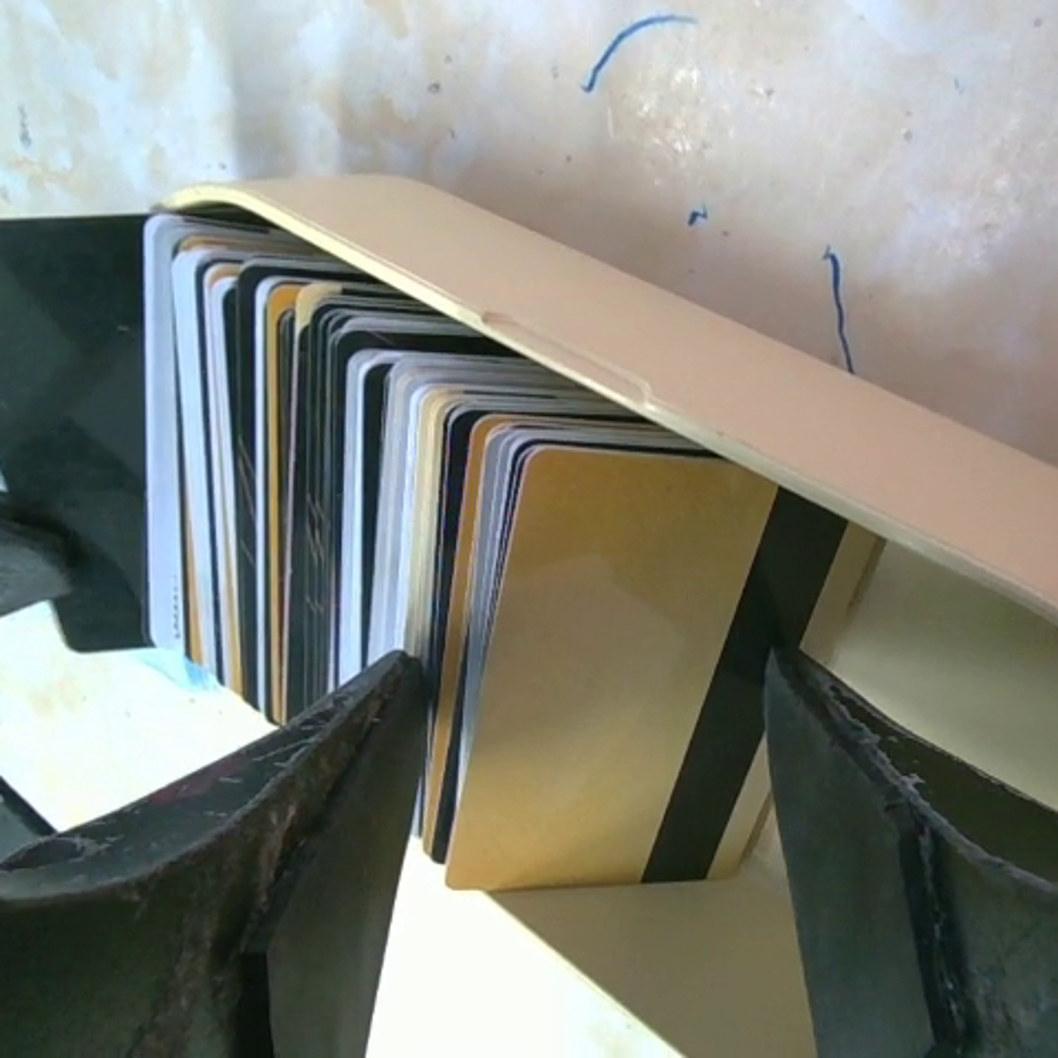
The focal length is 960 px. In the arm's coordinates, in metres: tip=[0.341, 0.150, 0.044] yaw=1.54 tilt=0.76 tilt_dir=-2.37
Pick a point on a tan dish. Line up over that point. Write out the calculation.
Tan dish: at (920, 474)
Going straight down, the gripper lands at: (594, 667)
Error right in the image ≈ 0.045 m
Error up in the image ≈ 0.039 m
Image right, in the arm's axes = (cos(yaw), sin(yaw)) = (cos(1.54), sin(1.54)) = (0.031, 1.000)
Image up, in the arm's axes = (-sin(yaw), cos(yaw)) = (-1.000, 0.031)
Move = error right · image right + error up · image up = 0.045 · (0.031, 1.000) + 0.039 · (-1.000, 0.031) = (-0.038, 0.046) m
Target = tip + move = (0.341, 0.150) + (-0.038, 0.046) = (0.303, 0.196) m
Distance to move = √((-0.038)² + 0.046²) = 0.060 m
Lined up before the move (within 0.02 m)? 0.060 ≥ 0.02, so no
